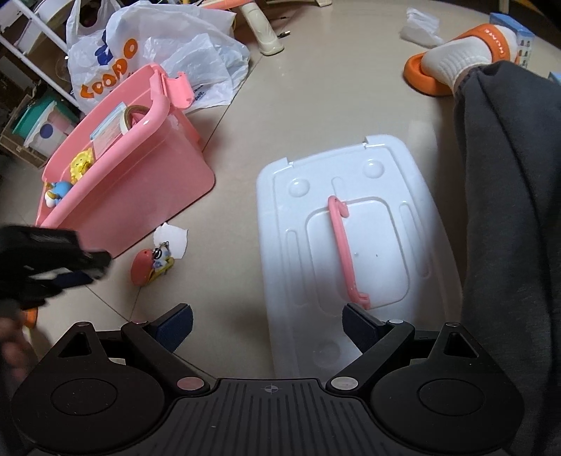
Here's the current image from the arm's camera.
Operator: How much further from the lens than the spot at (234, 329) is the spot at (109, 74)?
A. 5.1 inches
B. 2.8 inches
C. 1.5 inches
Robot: B
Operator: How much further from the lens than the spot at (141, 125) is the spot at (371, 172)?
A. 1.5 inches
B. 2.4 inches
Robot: B
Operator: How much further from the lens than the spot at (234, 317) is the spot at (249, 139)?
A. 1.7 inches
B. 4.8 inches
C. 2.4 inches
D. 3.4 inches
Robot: D
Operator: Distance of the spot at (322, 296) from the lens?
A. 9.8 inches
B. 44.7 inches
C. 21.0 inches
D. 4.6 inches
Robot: A
